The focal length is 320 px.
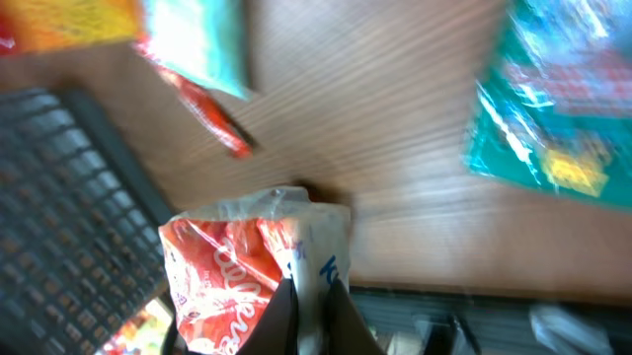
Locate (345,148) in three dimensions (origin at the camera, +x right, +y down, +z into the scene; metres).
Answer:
(0.026, -0.023, 0.260)

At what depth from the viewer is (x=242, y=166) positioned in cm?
35.6

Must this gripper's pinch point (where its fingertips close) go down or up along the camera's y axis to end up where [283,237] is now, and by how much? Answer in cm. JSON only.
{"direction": "up", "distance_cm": 1.8}

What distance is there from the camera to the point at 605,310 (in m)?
0.207

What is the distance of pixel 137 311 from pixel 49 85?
0.410 m

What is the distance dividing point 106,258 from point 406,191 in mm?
447

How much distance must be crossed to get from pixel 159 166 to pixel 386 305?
1.219 ft

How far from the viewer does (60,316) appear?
414 millimetres

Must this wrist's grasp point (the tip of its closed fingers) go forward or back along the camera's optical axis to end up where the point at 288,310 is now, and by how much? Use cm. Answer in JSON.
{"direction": "back", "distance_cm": 2.2}

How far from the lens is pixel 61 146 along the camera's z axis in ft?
1.443

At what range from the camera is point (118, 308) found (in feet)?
1.538

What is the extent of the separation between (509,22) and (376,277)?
25.8cm

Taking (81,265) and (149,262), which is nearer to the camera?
(81,265)

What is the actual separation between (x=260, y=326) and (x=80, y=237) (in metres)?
0.496

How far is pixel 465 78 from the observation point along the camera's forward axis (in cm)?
18.2

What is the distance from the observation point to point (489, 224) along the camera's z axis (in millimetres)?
227

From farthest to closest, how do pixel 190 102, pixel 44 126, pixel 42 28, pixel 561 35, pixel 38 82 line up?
pixel 38 82 → pixel 44 126 → pixel 190 102 → pixel 42 28 → pixel 561 35

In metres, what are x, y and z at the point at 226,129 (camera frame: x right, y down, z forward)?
(-0.085, -0.046, 0.317)

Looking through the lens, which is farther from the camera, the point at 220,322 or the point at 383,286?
the point at 383,286

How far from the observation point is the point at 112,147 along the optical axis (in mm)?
493

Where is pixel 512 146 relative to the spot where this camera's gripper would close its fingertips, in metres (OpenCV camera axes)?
(0.106, -0.051, 0.074)

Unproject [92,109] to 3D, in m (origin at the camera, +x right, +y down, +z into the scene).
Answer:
(-0.332, -0.100, 0.477)

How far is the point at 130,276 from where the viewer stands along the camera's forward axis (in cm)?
48.9

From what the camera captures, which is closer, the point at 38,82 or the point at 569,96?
the point at 569,96

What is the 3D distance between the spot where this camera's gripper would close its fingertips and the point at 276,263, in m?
0.015

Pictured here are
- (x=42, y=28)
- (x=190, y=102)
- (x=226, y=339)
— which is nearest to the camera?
(x=226, y=339)

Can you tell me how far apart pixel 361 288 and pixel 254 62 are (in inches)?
9.96
